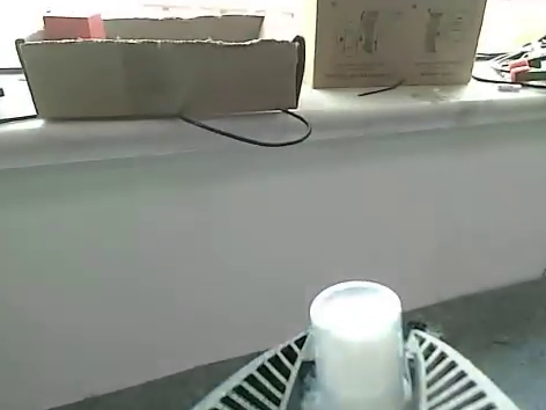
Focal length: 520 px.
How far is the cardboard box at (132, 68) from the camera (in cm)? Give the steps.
Actual span ~ 18.6 cm
Opposite edges: (24, 72), (303, 63)
Span in the image = sqrt((303 - 24)**2 + (72 - 63)**2) = 279 px
Depth = focal length * actual span / span in the image = 520 * 18.6 / 279 = 34.7 cm
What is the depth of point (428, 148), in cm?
55.5
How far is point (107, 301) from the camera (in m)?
0.47
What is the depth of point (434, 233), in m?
0.62
